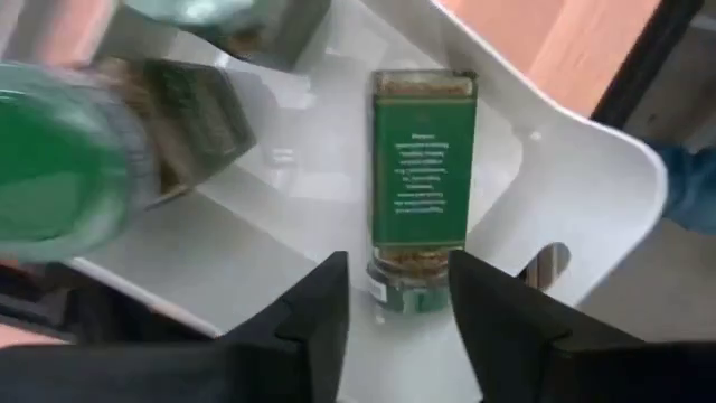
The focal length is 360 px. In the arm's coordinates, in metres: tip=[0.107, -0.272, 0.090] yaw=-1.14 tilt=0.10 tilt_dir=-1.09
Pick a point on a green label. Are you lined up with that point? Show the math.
Green label: pixel (416, 178)
Where the gripper would land: (371, 206)
Offset right in the image ≈ 0.019 m
Offset up in the image ≈ 0.013 m
Image right, in the arm's axes = (cos(yaw), sin(yaw)) = (cos(-1.14), sin(-1.14)) = (0.418, -0.909)
Image up, in the arm's axes = (-sin(yaw), cos(yaw)) = (0.909, 0.418)
Move = offset right · image right + offset up · image up = 0.019 · (0.418, -0.909) + 0.013 · (0.909, 0.418) = (0.020, -0.012) m
New position = tip + move = (0.107, -0.272) + (0.020, -0.012) = (0.127, -0.284) m
Length of the move = √(0.020² + (-0.012)²) = 0.023 m
Lined up (within 0.02 m)? 0.023 ≥ 0.02, so no
